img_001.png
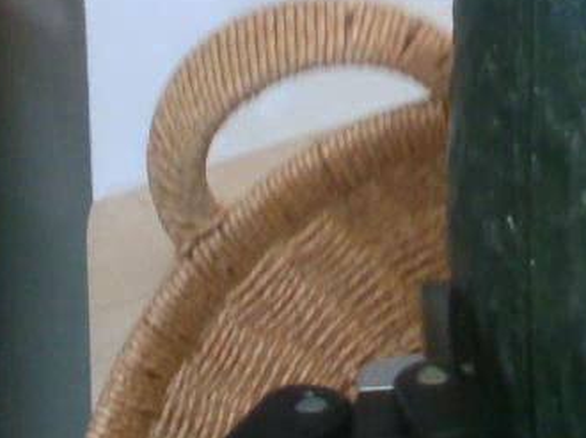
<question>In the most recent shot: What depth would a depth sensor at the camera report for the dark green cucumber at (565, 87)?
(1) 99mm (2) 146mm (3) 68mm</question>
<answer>2</answer>
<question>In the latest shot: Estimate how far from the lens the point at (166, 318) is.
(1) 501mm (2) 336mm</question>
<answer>2</answer>
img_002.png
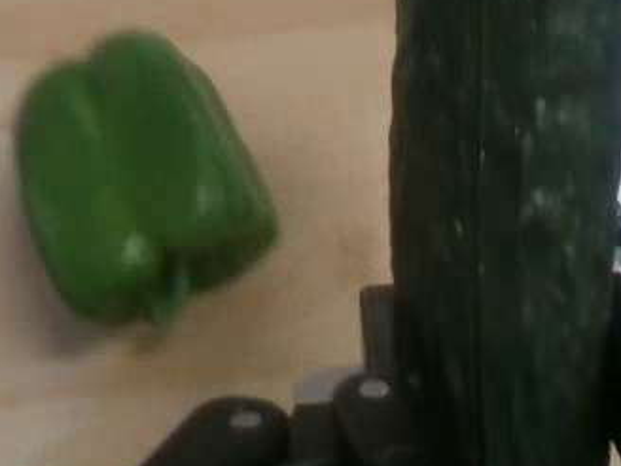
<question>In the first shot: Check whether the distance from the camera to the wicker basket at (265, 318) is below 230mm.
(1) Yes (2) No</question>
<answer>2</answer>
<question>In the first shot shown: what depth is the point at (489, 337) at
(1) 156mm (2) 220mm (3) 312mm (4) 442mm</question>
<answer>1</answer>
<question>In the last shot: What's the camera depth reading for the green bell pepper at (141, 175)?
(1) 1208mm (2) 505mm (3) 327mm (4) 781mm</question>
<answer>3</answer>
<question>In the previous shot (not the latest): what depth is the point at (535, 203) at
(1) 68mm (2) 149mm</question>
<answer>2</answer>
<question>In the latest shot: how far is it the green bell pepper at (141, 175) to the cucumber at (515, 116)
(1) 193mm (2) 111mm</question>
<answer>1</answer>
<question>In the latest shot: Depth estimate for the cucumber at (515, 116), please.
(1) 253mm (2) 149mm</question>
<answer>2</answer>
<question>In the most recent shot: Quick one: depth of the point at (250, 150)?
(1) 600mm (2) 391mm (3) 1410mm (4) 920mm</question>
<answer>2</answer>
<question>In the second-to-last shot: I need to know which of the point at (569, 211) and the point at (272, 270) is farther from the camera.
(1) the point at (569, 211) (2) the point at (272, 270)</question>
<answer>2</answer>
